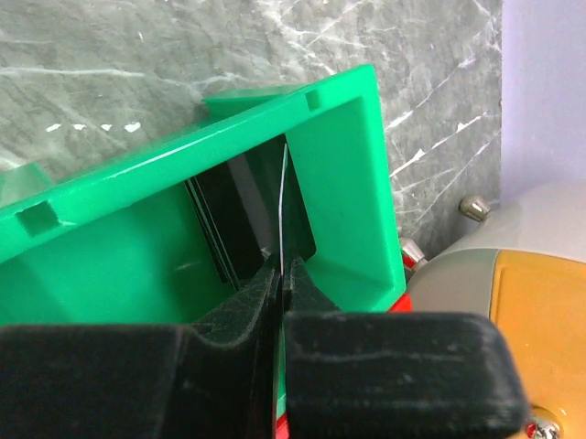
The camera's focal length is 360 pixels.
Between the surface at [239, 72] and the surface at [436, 88], which is nearer the lens? -> the surface at [239, 72]
Based on this photo, what's the distance between the surface at [28, 321] and the surface at [239, 72]? Measure in centimetres. -> 15.3 centimeters
How far is the surface at [28, 321] from me, looking through this camera? Measure in centimetres. -> 15.2 centimeters
If I'm looking through this camera, how far away is the surface at [42, 275]? Measure in centimetres. -> 15.1 centimeters
Any idea how far the surface at [42, 275] is from the surface at [445, 176]? Measure in centimetres. -> 33.0 centimeters
Estimate how far the surface at [271, 177] lies from the surface at [436, 88] in the physical scene. Measure in centimetres. -> 20.2 centimeters
